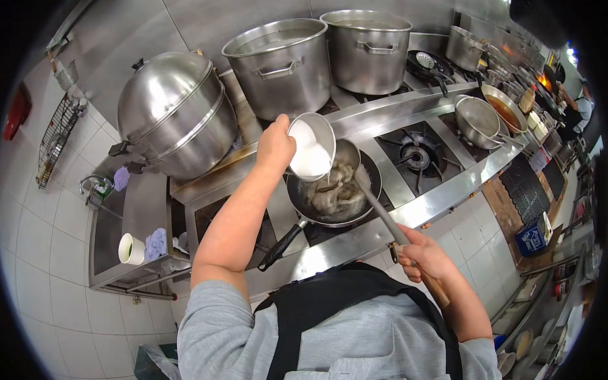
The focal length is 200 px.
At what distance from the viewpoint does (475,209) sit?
123.1 cm

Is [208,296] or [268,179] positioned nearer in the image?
[208,296]

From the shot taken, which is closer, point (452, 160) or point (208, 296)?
point (208, 296)

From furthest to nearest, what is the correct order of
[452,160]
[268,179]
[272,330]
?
1. [452,160]
2. [268,179]
3. [272,330]

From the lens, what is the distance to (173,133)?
1.658ft

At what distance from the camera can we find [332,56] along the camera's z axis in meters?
0.673

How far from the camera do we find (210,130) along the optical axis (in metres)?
0.593

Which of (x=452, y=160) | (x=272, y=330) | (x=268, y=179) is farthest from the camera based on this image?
(x=452, y=160)

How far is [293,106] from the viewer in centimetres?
70.4

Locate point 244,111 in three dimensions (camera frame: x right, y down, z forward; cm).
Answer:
(-26.2, -35.3, 81.8)

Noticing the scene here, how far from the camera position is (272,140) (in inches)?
13.90

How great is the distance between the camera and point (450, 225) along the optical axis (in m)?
1.229

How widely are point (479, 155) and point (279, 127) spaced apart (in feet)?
2.911

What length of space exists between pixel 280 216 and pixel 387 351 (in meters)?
0.557

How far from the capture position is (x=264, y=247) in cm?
62.4

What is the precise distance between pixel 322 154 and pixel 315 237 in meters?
0.264

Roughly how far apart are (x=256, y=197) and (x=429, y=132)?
2.674ft

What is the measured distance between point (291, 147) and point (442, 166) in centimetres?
65.9

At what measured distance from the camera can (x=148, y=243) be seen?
1.855 ft

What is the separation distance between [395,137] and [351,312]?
2.437 feet

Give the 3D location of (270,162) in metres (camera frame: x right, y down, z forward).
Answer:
(-0.058, -0.048, 0.344)

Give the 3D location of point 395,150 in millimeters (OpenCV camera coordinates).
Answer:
(364, -160, 727)
